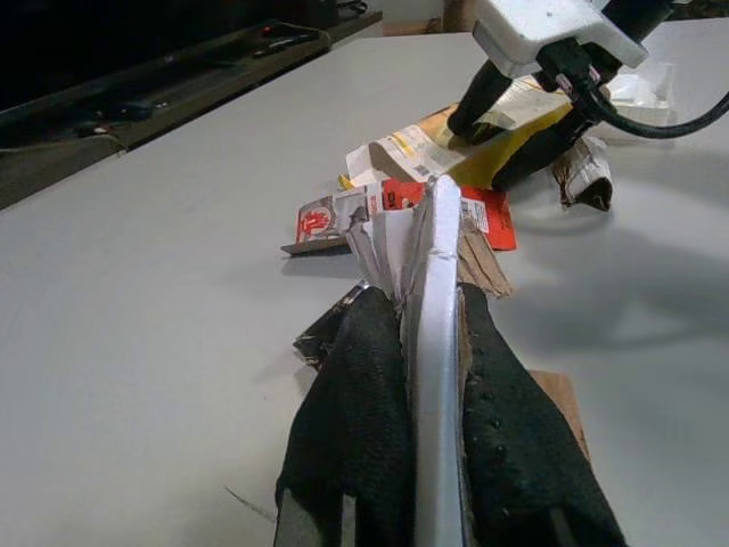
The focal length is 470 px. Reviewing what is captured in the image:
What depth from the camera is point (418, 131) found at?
34.5cm

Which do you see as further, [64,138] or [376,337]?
[64,138]

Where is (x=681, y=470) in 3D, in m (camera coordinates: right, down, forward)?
(0.121, 0.074, 0.181)

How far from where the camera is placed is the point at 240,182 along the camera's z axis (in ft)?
1.467

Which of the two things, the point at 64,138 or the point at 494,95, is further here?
the point at 64,138

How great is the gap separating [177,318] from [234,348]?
0.055 metres

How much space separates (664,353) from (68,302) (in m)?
0.373

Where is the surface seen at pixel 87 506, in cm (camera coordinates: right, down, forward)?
(-12.4, 9.9, 20.1)

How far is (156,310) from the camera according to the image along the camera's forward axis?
304 mm

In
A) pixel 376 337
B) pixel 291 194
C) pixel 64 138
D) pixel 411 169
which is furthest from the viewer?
pixel 64 138

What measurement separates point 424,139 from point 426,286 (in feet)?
0.914

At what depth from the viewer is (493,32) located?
229 millimetres

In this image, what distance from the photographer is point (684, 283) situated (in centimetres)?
25.9

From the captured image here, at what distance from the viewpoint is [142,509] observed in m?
0.197

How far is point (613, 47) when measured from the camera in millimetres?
241

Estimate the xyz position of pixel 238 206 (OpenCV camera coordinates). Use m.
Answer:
(-0.117, -0.063, 0.406)

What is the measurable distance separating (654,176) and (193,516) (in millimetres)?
377

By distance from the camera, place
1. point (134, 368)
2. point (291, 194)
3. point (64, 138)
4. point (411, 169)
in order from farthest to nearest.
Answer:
point (64, 138) → point (291, 194) → point (411, 169) → point (134, 368)

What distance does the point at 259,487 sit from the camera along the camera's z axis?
0.198 meters

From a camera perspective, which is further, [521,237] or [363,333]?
[521,237]

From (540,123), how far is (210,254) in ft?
0.857

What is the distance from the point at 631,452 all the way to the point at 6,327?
14.96 inches

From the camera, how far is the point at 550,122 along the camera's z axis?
332mm
